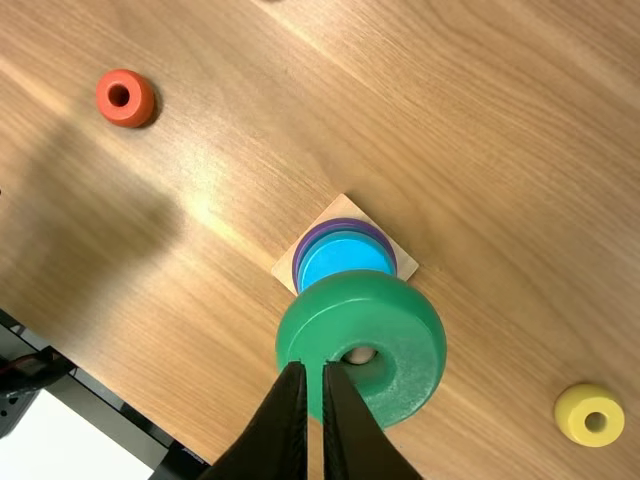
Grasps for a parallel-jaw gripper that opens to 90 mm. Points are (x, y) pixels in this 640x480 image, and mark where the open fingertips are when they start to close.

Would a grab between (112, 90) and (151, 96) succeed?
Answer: No

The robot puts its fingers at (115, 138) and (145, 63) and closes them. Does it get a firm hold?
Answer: Yes

